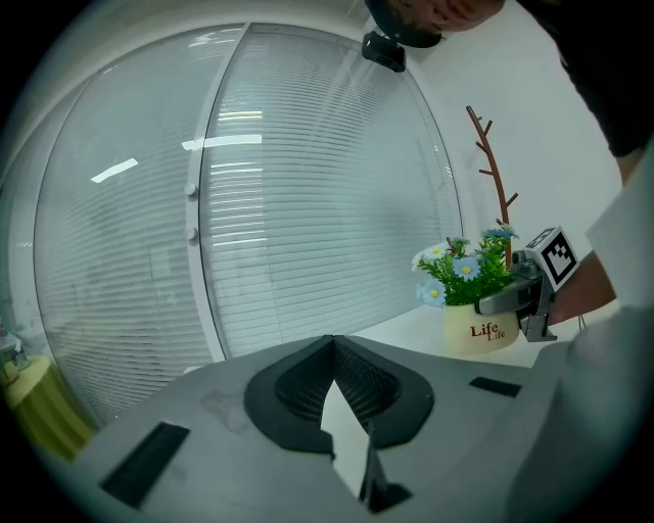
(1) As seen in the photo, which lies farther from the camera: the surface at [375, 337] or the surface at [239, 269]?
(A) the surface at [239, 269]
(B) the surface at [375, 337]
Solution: (B) the surface at [375, 337]
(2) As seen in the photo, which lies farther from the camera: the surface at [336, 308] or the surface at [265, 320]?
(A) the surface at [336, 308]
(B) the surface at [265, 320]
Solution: (A) the surface at [336, 308]
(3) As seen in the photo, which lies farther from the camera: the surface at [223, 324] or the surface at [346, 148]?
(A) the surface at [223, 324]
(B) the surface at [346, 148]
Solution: (B) the surface at [346, 148]
